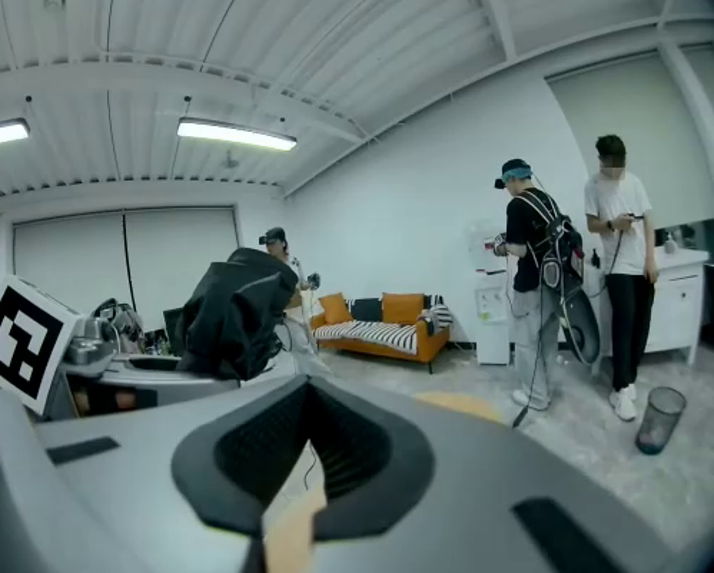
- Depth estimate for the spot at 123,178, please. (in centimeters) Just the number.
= 152.5
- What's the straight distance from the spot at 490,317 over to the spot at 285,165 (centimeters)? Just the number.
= 314.9
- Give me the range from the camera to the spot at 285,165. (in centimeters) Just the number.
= 279.0
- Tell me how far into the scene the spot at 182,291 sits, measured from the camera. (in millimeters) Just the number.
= 2362
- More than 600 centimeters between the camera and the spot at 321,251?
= no
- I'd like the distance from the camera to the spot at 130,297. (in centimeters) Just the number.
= 182.5
